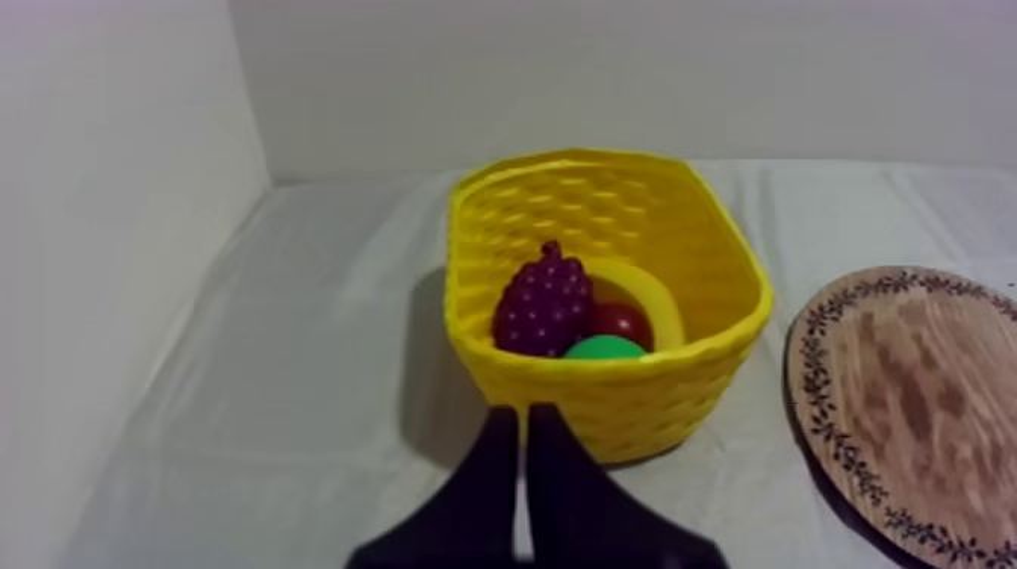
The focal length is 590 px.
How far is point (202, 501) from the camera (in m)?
0.35
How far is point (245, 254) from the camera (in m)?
0.59
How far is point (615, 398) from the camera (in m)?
0.28
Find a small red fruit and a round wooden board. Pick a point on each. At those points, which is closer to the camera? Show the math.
Small red fruit: at (619, 321), depth ≈ 38.9 cm
Round wooden board: at (908, 410), depth ≈ 33.5 cm
Comparison: 33.5 < 38.9
Closer to the camera: round wooden board
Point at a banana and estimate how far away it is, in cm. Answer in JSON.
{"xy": [642, 295], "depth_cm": 42.4}
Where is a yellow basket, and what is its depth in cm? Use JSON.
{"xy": [604, 397], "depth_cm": 27.8}
